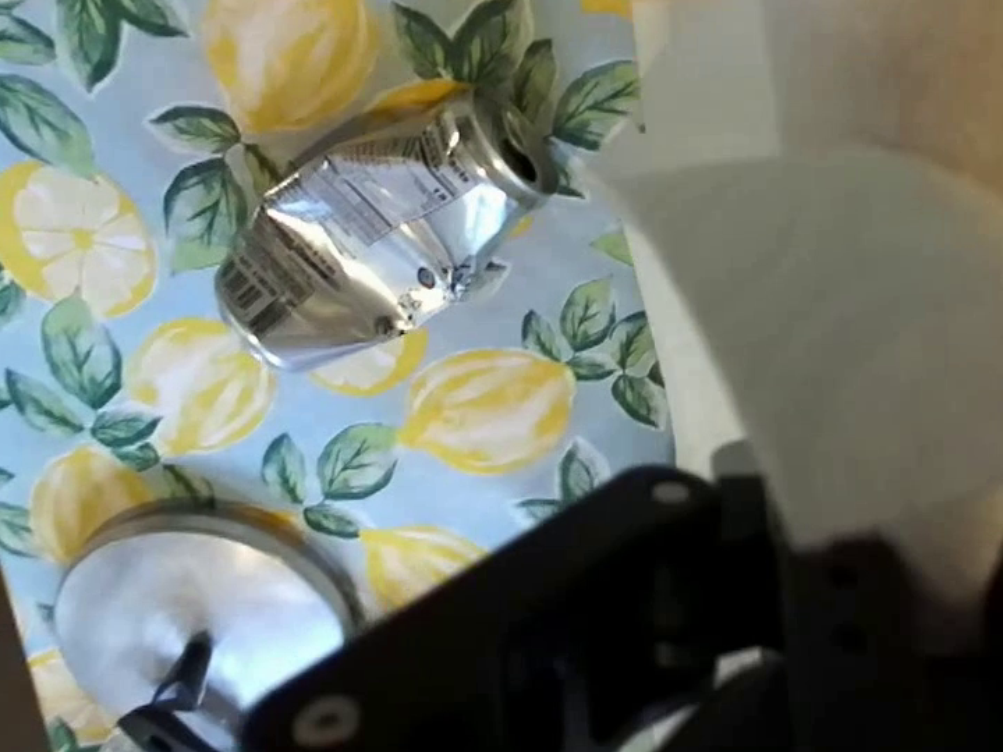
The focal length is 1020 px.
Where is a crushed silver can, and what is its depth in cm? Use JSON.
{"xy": [376, 233], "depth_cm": 42.6}
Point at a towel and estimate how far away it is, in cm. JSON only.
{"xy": [856, 318], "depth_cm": 13.3}
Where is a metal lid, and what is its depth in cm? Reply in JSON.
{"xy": [194, 609], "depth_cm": 52.7}
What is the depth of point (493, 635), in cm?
9.6
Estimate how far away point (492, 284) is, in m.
0.475
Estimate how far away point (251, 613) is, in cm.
53.0
